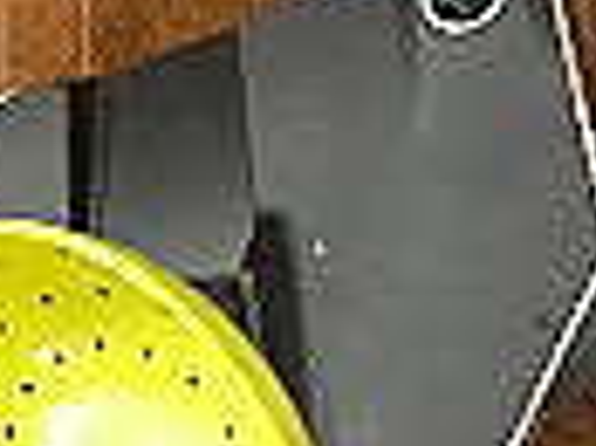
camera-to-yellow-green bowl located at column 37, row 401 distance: 14.7 cm
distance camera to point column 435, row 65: 45.0 cm
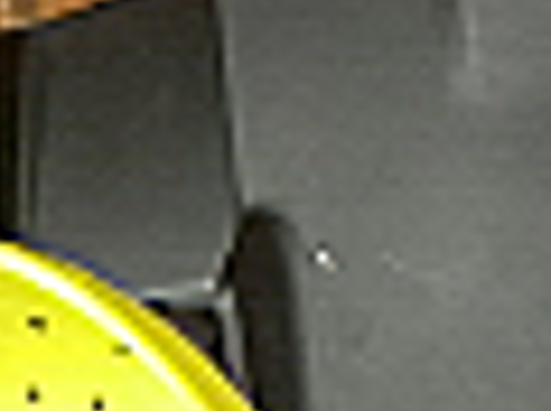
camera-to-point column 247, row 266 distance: 48.1 cm
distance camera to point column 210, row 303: 48.1 cm
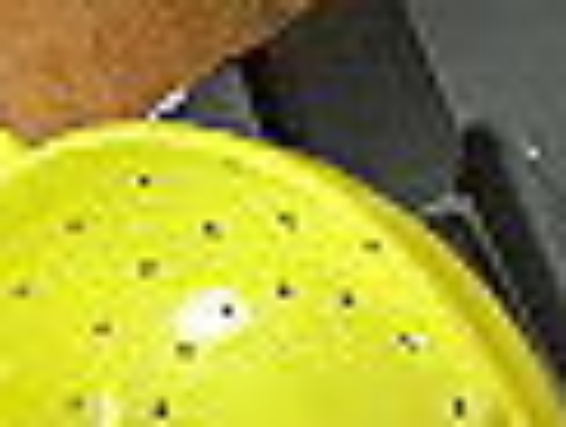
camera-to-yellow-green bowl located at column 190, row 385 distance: 16.9 cm
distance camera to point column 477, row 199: 60.1 cm
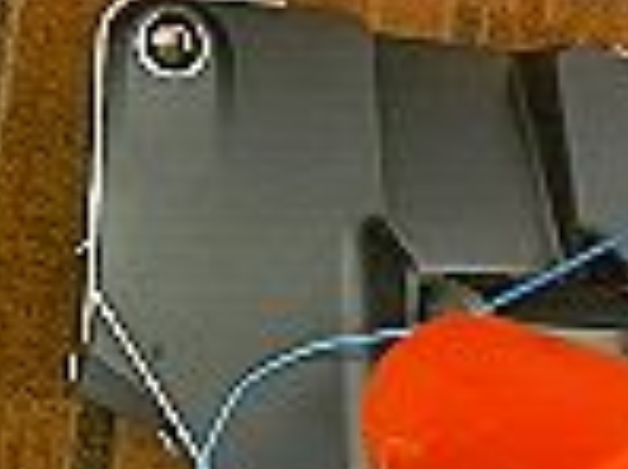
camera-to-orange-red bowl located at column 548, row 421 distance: 12.0 cm
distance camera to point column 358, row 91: 47.7 cm
